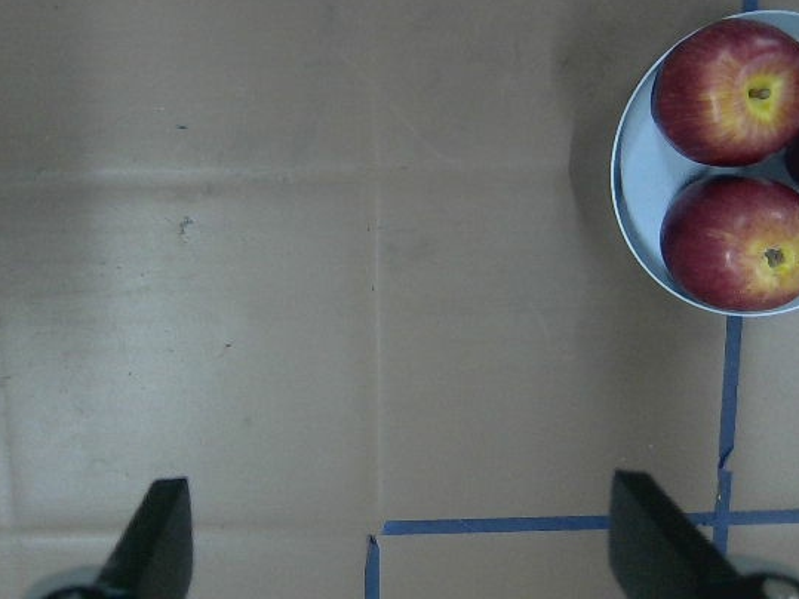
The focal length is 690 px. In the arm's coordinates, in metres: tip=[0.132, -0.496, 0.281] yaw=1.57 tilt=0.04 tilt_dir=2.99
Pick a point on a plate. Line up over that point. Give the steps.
Plate: at (650, 172)
Going straight down, the gripper lands at: (362, 302)
Offset right in the picture ≈ 0.180 m
Offset up in the picture ≈ 0.079 m
Picture right, in the arm's axes = (cos(yaw), sin(yaw)) = (cos(1.57), sin(1.57)) = (0.001, 1.000)
Picture up, in the arm's axes = (-sin(yaw), cos(yaw)) = (-1.000, 0.001)
Move = offset right · picture right + offset up · picture up = 0.180 · (0.001, 1.000) + 0.079 · (-1.000, 0.001) = (-0.079, 0.180) m
New position = tip + move = (0.132, -0.496) + (-0.079, 0.180) = (0.053, -0.316) m
Distance to move = √((-0.079)² + 0.180²) = 0.197 m
Lined up before moving (within 0.02 m)? 0.197 ≥ 0.02, so no
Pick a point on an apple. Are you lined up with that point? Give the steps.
Apple: at (735, 86)
Going straight down, the gripper lands at: (362, 302)
Offset right in the picture ≈ 0.196 m
Offset up in the picture ≈ 0.121 m
Picture right, in the arm's axes = (cos(yaw), sin(yaw)) = (cos(1.57), sin(1.57)) = (0.001, 1.000)
Picture up, in the arm's axes = (-sin(yaw), cos(yaw)) = (-1.000, 0.001)
Move = offset right · picture right + offset up · picture up = 0.196 · (0.001, 1.000) + 0.121 · (-1.000, 0.001) = (-0.121, 0.196) m
New position = tip + move = (0.132, -0.496) + (-0.121, 0.196) = (0.011, -0.300) m
Distance to move = √((-0.121)² + 0.196²) = 0.230 m
Lined up (within 0.02 m)? 0.230 ≥ 0.02, so no
